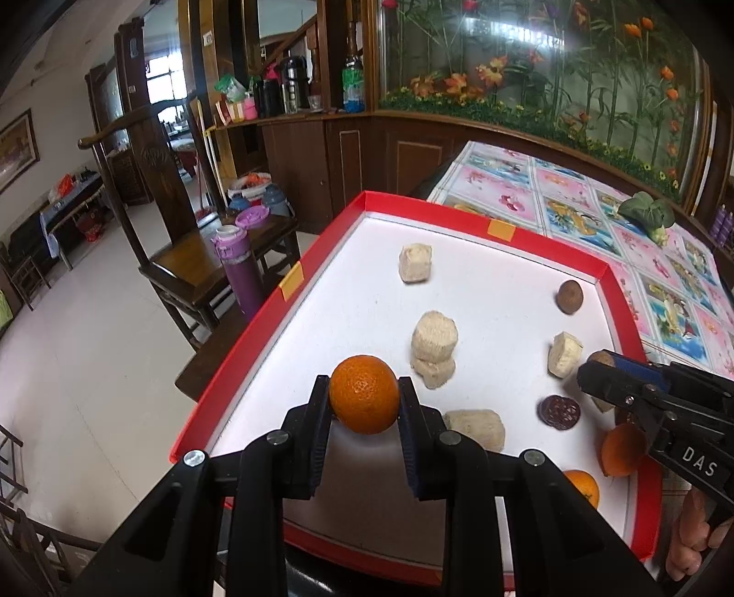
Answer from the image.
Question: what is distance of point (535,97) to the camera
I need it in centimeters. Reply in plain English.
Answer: Relative to the camera, point (535,97) sits at a depth of 83.4 cm.

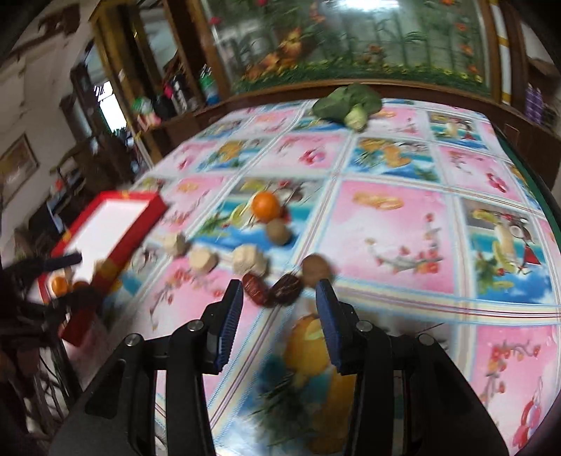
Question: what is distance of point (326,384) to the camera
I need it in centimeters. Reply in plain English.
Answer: Relative to the camera, point (326,384) sits at a depth of 10.6 cm.

